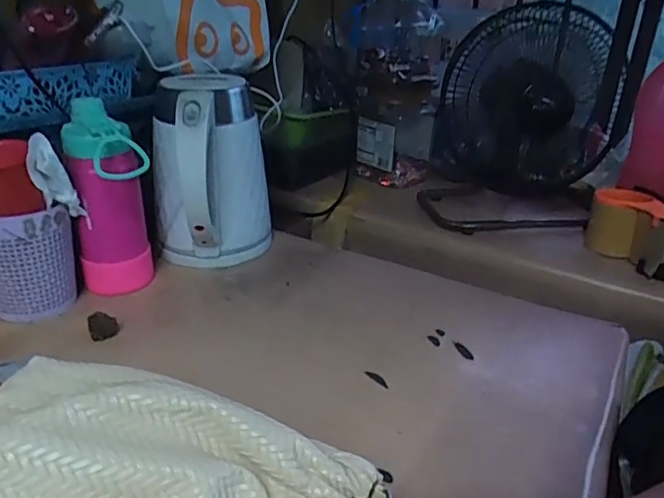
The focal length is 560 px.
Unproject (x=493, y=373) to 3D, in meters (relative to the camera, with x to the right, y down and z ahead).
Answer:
(0.152, 0.117, 0.527)

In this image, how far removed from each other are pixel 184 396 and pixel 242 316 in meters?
0.258

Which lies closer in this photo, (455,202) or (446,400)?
(446,400)

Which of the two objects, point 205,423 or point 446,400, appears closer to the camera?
point 205,423

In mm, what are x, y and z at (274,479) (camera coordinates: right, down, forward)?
(-34, 135, 327)

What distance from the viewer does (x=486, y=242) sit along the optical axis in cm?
85.0

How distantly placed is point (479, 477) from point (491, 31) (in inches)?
25.41

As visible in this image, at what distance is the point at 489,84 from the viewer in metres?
0.921

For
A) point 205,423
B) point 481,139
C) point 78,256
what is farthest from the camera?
point 481,139

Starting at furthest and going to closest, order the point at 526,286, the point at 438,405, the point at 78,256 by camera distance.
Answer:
1. the point at 526,286
2. the point at 78,256
3. the point at 438,405

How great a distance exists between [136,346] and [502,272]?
510 mm

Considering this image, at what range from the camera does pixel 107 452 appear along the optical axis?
0.989 feet

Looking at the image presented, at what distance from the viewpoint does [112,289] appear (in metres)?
0.643

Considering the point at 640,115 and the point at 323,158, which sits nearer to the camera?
the point at 640,115

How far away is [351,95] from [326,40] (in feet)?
0.357

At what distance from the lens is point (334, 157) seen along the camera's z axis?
104.0 centimetres

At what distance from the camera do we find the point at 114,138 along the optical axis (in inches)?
21.74

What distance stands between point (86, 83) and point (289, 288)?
1.101 feet

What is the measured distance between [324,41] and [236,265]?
1.739 ft

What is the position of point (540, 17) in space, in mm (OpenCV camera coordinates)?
(317, -352, 849)

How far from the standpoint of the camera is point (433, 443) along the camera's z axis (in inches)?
17.51

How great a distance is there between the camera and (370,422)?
0.463m

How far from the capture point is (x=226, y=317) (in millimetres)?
595
